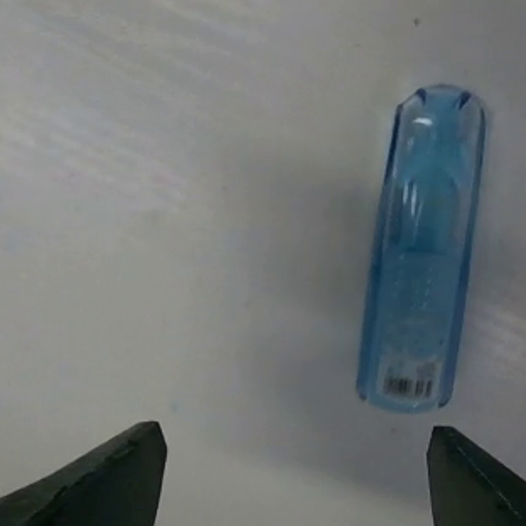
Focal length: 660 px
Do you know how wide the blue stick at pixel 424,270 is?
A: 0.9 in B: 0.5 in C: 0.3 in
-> A
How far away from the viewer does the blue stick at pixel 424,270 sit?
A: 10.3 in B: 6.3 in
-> B
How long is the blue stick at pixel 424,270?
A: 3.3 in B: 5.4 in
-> A
